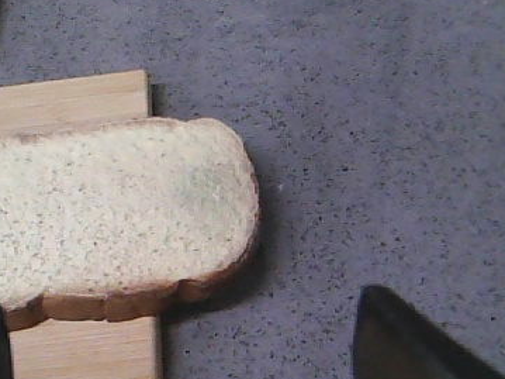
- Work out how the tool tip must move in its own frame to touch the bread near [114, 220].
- It's 1.3 inches left, 2.7 inches down and 7.5 inches forward.
